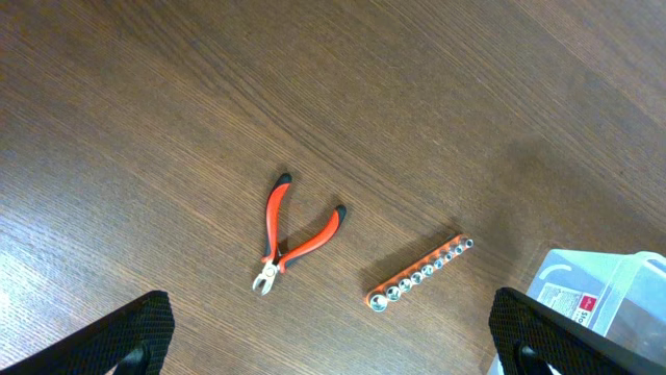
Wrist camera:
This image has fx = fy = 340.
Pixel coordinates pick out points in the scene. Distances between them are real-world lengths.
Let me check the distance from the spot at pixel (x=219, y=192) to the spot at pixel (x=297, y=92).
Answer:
The estimated distance from the spot at pixel (x=297, y=92) to the spot at pixel (x=219, y=192) is 12 centimetres.
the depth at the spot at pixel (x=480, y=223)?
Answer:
The spot at pixel (x=480, y=223) has a depth from the camera of 35 centimetres.
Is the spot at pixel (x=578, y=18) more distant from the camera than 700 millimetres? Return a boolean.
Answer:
False
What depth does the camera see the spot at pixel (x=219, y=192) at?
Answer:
The spot at pixel (x=219, y=192) lies at roughly 31 centimetres from the camera.
